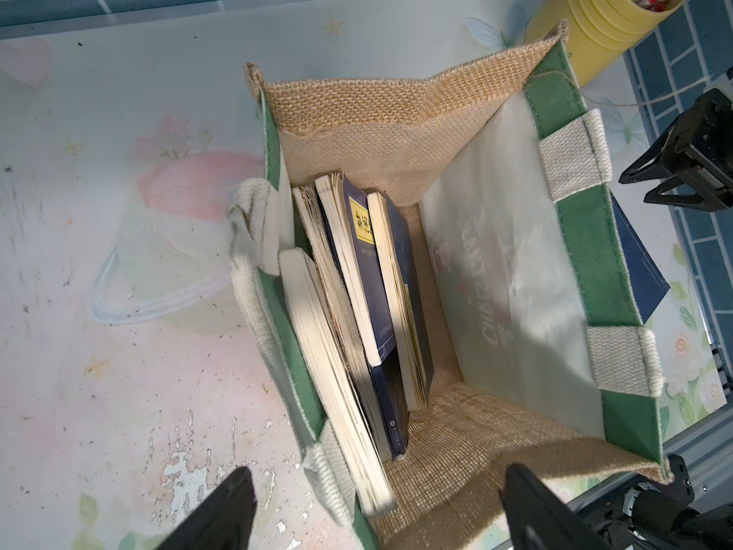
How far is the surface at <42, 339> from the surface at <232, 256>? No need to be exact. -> Approximately 34 cm.
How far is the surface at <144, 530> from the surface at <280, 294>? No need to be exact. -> Approximately 35 cm.
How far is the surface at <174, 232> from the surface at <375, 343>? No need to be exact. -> Approximately 27 cm.
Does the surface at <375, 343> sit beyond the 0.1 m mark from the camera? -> yes
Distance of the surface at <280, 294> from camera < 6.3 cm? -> no
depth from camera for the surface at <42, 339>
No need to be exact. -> It's about 33 cm away.
